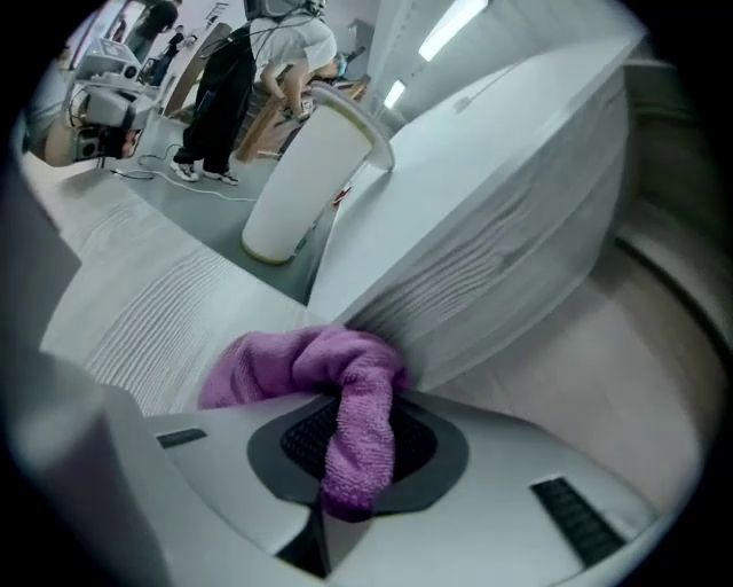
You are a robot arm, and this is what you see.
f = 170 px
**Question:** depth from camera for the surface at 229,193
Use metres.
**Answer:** Roughly 0.910 metres.

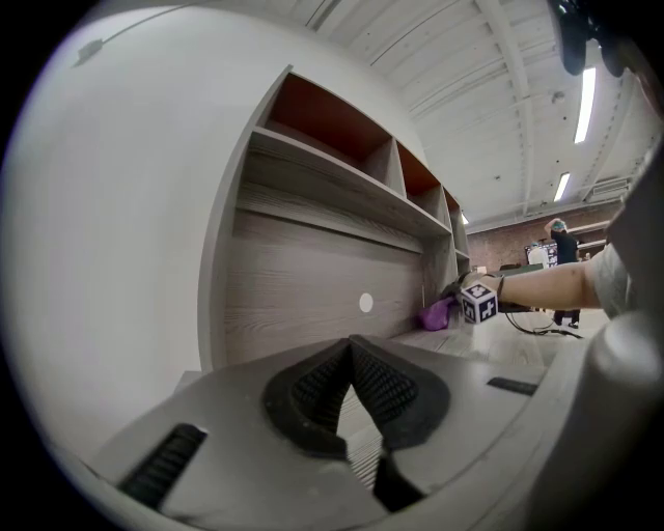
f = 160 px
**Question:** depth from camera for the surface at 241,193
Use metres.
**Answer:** Roughly 0.234 metres.

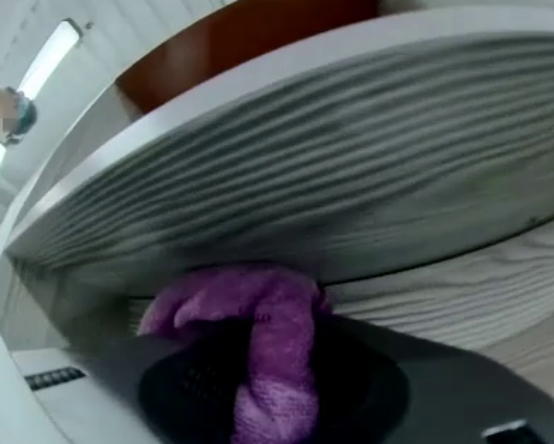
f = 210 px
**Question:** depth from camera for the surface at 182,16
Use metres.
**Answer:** Roughly 1.052 metres.

